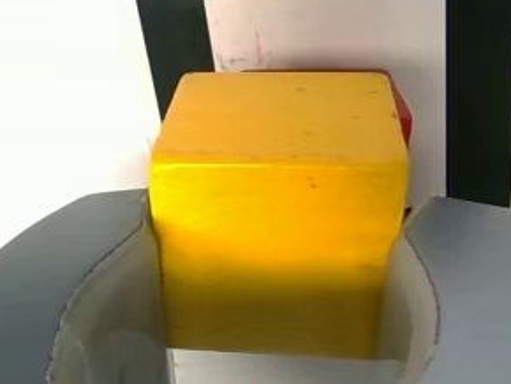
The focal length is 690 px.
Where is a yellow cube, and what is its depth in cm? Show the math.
Location: (282, 210)
Endpoints: (151, 207), (404, 216)
Span in the image = sqrt((404 - 151)^2 + (216 - 207)^2) = 253 px
True span: about 3.9 cm
Distance = focal length * true span / span in the image = 690 * 3.9 / 253 = 10.6 cm
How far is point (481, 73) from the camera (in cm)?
18.4
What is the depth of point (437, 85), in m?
0.187
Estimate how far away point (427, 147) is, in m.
0.196
